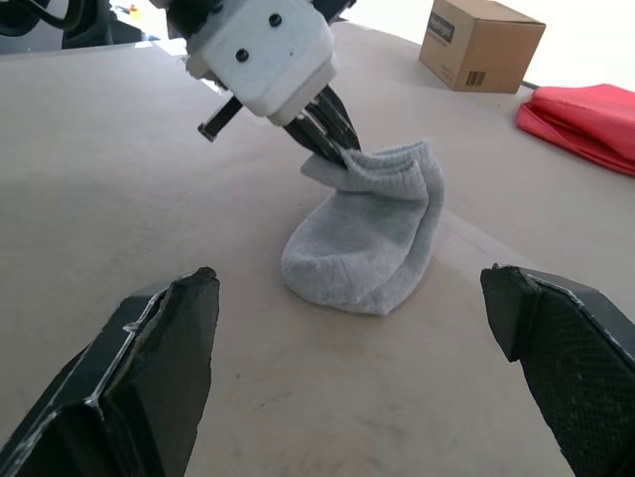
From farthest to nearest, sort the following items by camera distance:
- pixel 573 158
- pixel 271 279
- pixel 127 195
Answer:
pixel 573 158 → pixel 127 195 → pixel 271 279

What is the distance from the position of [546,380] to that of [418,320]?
0.521ft

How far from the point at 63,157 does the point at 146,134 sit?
75 millimetres

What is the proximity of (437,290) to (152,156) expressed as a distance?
0.268 meters

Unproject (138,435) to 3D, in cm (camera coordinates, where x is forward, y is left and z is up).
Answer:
(6.1, 2.8, -3.1)

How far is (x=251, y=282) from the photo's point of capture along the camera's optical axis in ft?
0.809

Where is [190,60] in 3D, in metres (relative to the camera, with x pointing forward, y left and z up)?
(0.190, 0.064, 0.087)

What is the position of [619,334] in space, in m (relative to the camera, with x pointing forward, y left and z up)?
(0.063, -0.050, -0.016)

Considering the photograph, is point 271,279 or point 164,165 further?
point 164,165

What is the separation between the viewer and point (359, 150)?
274mm

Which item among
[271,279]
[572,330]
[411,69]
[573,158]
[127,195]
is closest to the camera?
[572,330]

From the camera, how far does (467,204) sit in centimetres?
34.0

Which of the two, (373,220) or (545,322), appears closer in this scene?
(545,322)

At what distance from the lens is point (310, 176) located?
28.0 centimetres

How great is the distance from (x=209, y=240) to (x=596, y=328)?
0.793ft

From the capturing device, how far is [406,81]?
565 mm

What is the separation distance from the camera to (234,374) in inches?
7.80

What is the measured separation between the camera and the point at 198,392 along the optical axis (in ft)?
0.267

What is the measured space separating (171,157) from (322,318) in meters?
0.217

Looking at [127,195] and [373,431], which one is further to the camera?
[127,195]

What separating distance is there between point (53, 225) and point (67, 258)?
0.133 ft

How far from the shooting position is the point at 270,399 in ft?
0.622

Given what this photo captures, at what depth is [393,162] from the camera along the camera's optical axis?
261 mm
